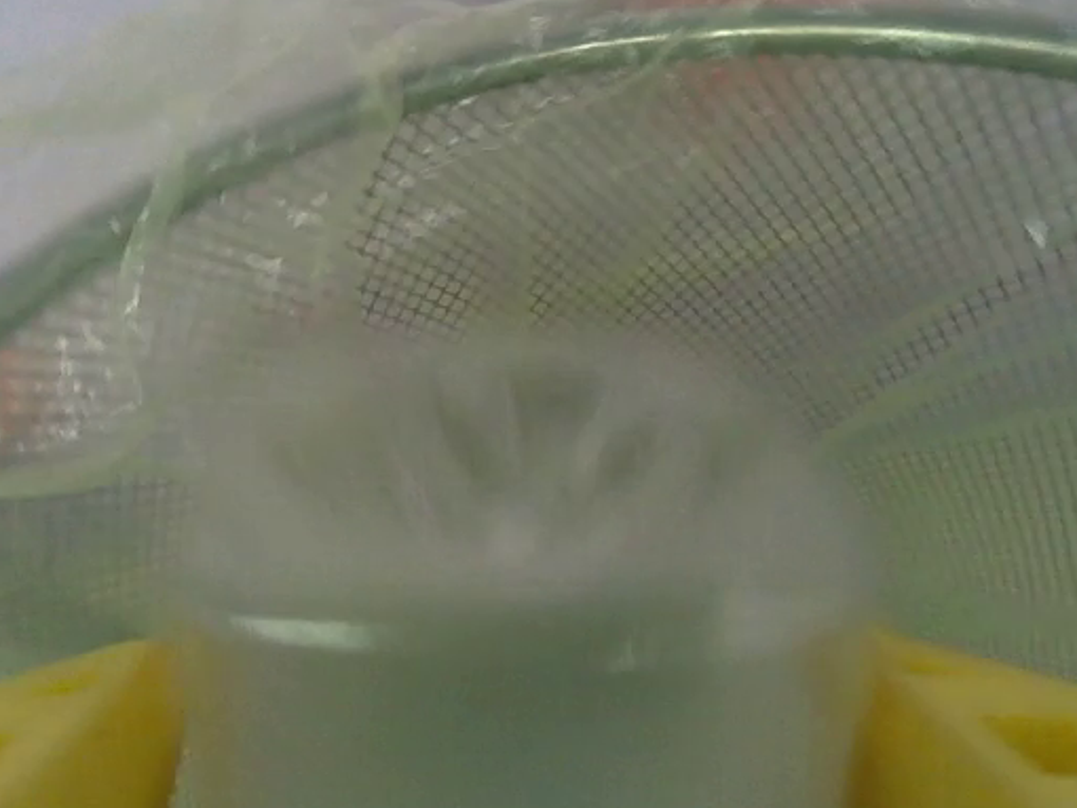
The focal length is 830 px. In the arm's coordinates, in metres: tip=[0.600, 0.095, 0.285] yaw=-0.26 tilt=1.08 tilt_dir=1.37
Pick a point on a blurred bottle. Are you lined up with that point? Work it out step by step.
Blurred bottle: pixel (514, 520)
Spot straight below the gripper: (497, 685)
Gap right in the picture ≈ 0.001 m
Gap up in the picture ≈ 0.029 m
Picture right, in the arm's axes = (cos(yaw), sin(yaw)) = (cos(-0.26), sin(-0.26)) = (0.966, -0.257)
Picture up, in the arm's axes = (-sin(yaw), cos(yaw)) = (0.257, 0.966)
Move = gap right × picture right + gap up × picture up = 0.001 × (0.966, -0.257) + 0.029 × (0.257, 0.966) = (0.008, 0.028) m
Target = tip + move = (0.600, 0.095) + (0.008, 0.028) = (0.608, 0.123) m
Length of the move = √(0.008² + 0.028²) = 0.029 m
Lined up (within 0.02 m)? 0.029 ≥ 0.02, so no
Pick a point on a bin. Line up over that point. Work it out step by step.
Bin: pixel (746, 203)
Spot straight below the gripper: (497, 685)
Gap right in the picture ≈ 0.046 m
Gap up in the picture ≈ 0.083 m
Picture right, in the arm's axes = (cos(yaw), sin(yaw)) = (cos(-0.26), sin(-0.26)) = (0.966, -0.257)
Picture up, in the arm's axes = (-sin(yaw), cos(yaw)) = (0.257, 0.966)
Move = gap right × picture right + gap up × picture up = 0.046 × (0.966, -0.257) + 0.083 × (0.257, 0.966) = (0.066, 0.068) m
Target = tip + move = (0.600, 0.095) + (0.066, 0.068) = (0.666, 0.163) m
Length of the move = √(0.066² + 0.068²) = 0.095 m
Lined up before moving (within 0.02 m)? 0.095 ≥ 0.02, so no
